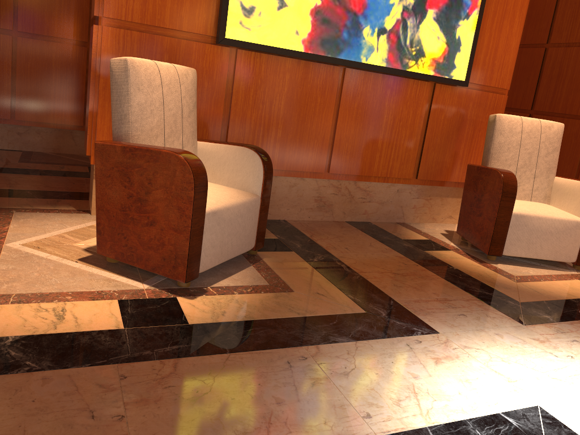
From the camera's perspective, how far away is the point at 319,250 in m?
3.05

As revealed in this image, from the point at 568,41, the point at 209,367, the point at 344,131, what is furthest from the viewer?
the point at 568,41

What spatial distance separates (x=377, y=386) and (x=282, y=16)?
234 cm

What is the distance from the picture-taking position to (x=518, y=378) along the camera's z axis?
1.86 m

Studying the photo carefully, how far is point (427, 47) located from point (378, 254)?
1.60 m

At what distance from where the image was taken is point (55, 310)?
187 cm

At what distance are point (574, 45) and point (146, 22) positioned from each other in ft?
16.6

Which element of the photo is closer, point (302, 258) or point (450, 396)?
point (450, 396)

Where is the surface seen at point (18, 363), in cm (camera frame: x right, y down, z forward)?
(-82, 50, 152)

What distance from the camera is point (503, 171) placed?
329 centimetres

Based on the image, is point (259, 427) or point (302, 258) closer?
point (259, 427)

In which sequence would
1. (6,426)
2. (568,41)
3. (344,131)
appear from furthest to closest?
(568,41)
(344,131)
(6,426)

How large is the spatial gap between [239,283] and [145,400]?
0.97 metres

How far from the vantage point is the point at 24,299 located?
192 centimetres

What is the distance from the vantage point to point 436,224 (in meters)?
4.21

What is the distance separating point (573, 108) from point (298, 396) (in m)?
5.50

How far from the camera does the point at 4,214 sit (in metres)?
2.87

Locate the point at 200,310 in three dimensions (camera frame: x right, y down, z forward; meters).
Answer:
(-0.36, 0.46, 2.04)

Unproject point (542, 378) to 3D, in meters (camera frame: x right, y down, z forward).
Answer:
(0.95, 0.68, 1.88)

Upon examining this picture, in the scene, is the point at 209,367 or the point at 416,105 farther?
the point at 416,105

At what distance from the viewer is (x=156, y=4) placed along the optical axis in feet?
9.55

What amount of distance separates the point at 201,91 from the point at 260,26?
543mm

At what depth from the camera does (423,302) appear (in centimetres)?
246
